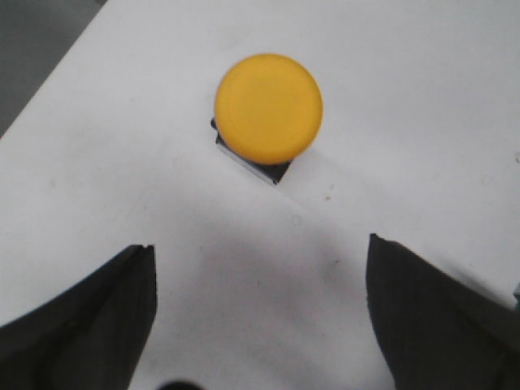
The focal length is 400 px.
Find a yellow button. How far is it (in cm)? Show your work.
Location: (268, 101)
Opposite edges: (244, 158), (292, 60)
Apparent size = sqrt((292 - 244)^2 + (158 - 60)^2) = 109 px
Physical size ≈ 3.9 cm
Depth = focal length * physical size / apparent size = 400 * 3.9 / 109 = 14.3 cm
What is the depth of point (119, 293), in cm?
9.1
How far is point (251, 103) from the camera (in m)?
0.140
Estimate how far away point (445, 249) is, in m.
0.212
